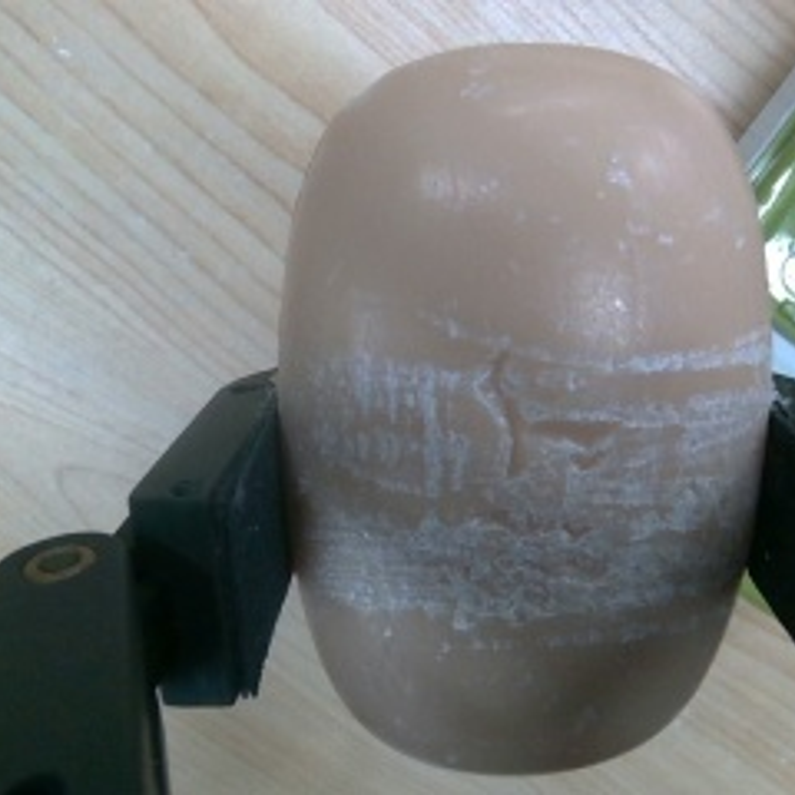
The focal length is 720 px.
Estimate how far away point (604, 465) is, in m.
0.071
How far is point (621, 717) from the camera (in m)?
0.081
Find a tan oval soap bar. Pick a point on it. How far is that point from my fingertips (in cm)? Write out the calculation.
Where the fingertips would meet: pixel (529, 439), depth ~ 11.2 cm
Tan oval soap bar: pixel (525, 339), depth ~ 6.8 cm
Ahead = object depth - fingertip depth = 6.8 - 11.2 = -4.4 cm
Right of the fingertips ~ -0.4 cm
Down from the fingertips ~ -1.2 cm
Straight-line distance = sqrt(ahead**2 + right**2 + down**2) = sqrt((-4.4)**2 + (-0.4)**2 + (-1.2)**2) = 4.6 cm
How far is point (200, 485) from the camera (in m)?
0.068
